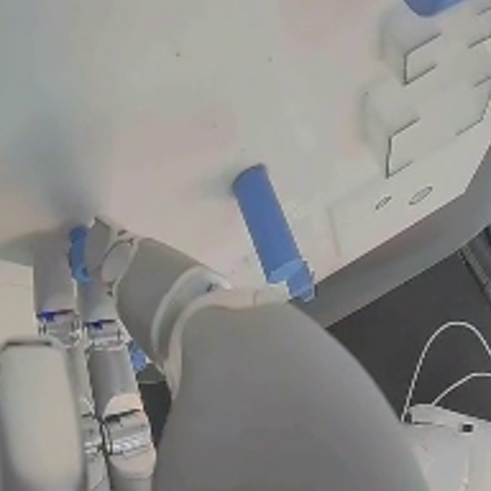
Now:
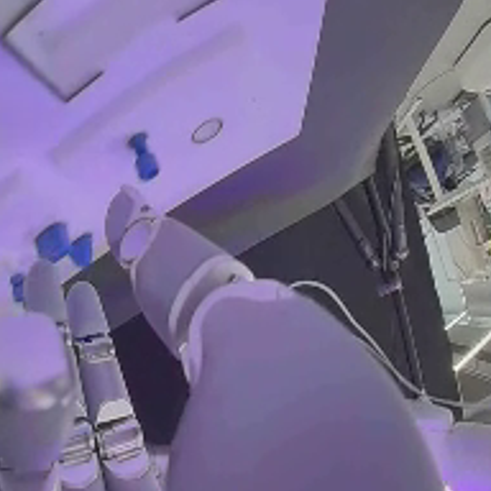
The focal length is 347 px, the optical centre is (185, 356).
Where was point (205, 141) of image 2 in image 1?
[416, 203]
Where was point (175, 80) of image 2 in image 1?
[422, 158]
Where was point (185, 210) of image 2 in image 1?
[371, 257]
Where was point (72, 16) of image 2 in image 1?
[423, 121]
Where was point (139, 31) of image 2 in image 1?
[441, 133]
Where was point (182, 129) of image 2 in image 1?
[408, 191]
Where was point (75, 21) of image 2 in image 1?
[422, 124]
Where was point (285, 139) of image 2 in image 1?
[454, 197]
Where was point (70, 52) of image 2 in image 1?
[411, 141]
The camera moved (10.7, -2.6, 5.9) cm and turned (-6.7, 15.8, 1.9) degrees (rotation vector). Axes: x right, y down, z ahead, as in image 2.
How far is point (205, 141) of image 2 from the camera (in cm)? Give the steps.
Same point in image 1: (416, 203)
Lens distortion: too large to triangulate
Depth ~ 22.2 cm
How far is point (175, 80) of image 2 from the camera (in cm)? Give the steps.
Same point in image 1: (422, 158)
Lens distortion: too large to triangulate
Depth ~ 15.2 cm
